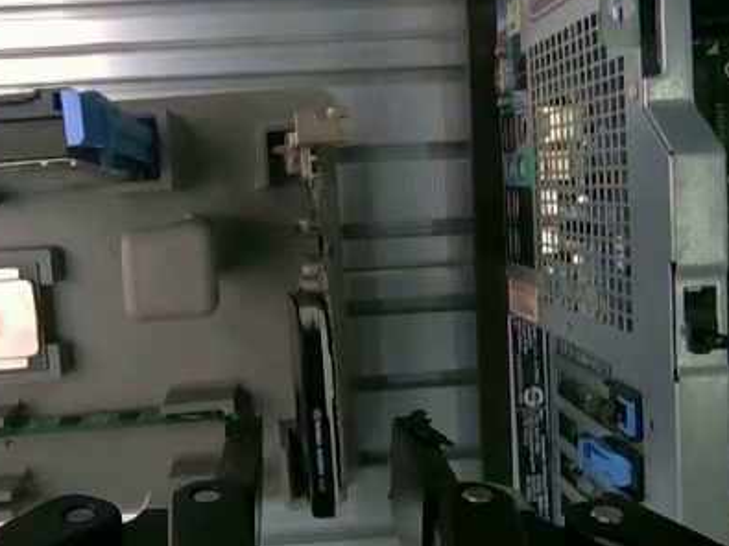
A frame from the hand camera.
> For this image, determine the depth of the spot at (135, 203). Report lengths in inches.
14.0 inches
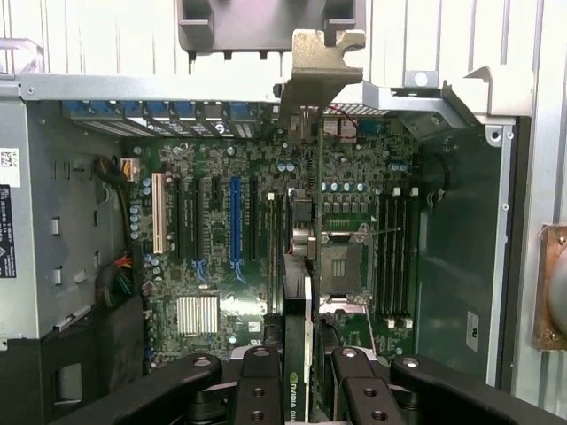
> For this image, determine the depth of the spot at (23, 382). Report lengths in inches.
9.5 inches
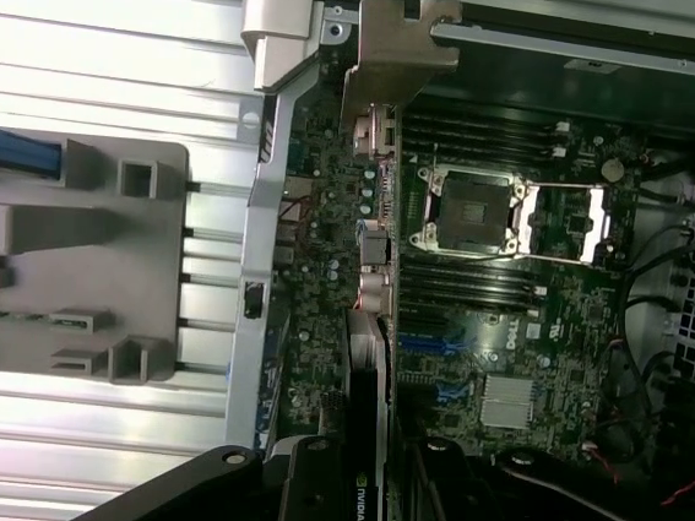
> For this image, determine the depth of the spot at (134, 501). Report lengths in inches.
3.2 inches
